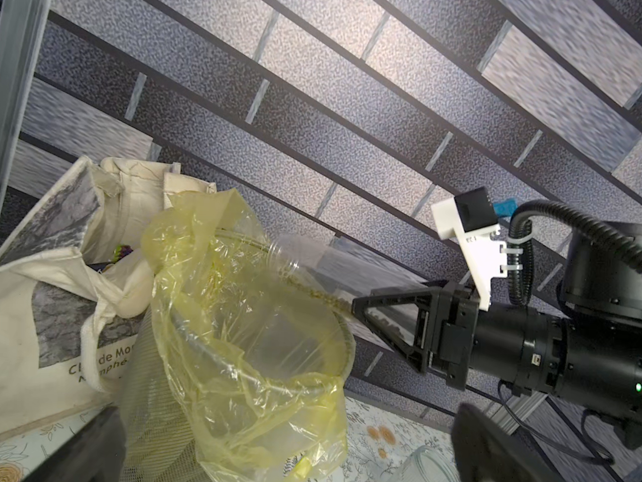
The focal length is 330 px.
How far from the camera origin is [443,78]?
1.894 feet

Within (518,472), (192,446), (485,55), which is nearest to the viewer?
(518,472)

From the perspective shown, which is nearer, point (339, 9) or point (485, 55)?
point (339, 9)

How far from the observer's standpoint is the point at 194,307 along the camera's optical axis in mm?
284

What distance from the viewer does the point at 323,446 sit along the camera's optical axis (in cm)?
32.0

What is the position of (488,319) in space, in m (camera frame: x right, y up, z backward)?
(0.125, -0.055, -0.272)

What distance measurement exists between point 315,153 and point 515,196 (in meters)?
0.406

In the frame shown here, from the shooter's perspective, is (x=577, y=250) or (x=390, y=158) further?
(x=390, y=158)

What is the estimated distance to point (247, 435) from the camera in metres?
0.260

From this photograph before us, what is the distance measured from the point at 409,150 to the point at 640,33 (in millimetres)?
417

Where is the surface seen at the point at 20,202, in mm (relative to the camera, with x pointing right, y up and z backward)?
(-501, 60, -501)

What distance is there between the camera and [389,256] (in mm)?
699

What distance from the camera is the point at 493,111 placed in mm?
620

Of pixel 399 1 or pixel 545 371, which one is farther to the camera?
pixel 399 1

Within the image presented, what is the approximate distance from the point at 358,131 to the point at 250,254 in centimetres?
28.3

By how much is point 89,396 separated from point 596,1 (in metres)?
0.941

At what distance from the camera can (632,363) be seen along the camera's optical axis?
0.782 ft

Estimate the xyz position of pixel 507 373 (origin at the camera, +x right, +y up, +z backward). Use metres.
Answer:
(0.135, -0.091, -0.267)

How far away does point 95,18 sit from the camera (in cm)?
42.9

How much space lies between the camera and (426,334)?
10.79 inches

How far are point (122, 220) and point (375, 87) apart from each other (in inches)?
18.52

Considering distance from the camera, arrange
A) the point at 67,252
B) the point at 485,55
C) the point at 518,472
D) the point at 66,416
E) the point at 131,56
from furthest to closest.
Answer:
1. the point at 485,55
2. the point at 131,56
3. the point at 66,416
4. the point at 67,252
5. the point at 518,472

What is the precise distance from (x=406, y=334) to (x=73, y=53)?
560 mm
